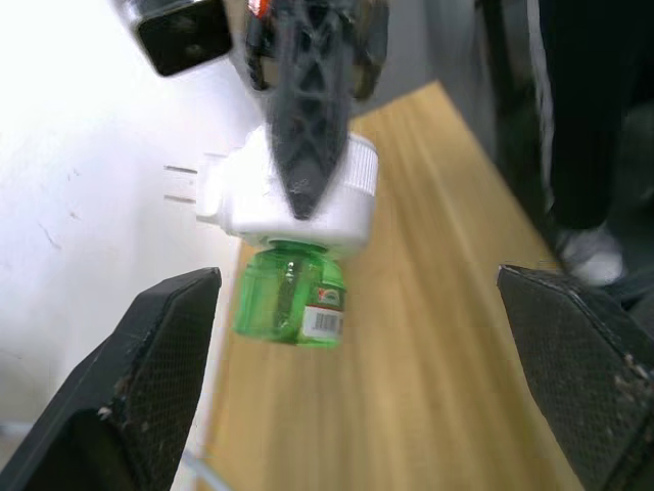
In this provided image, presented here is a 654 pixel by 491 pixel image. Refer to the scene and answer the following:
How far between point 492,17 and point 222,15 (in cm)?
84.6

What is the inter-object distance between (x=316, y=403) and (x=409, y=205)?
0.23m

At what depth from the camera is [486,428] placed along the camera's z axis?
26.4cm

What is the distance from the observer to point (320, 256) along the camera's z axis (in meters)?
0.12

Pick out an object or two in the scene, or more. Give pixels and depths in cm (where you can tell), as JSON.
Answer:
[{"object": "little label", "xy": [324, 312], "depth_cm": 11.6}, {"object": "small green bottle", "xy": [289, 297]}]

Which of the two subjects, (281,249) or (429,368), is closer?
(281,249)

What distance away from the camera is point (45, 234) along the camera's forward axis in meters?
0.33

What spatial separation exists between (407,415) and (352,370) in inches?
2.45

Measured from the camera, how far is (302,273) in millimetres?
114

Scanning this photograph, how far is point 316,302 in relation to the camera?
0.12 metres

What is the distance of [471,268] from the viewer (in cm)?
35.0

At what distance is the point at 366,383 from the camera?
0.33m

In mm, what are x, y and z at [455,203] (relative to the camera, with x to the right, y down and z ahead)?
(135, -39, 411)

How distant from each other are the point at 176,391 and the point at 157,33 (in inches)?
6.24

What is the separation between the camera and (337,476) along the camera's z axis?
287mm

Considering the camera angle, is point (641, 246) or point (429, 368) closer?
point (429, 368)

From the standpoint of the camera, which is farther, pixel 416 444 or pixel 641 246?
pixel 641 246

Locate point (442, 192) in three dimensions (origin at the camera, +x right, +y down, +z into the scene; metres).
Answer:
(0.128, -0.052, 0.431)
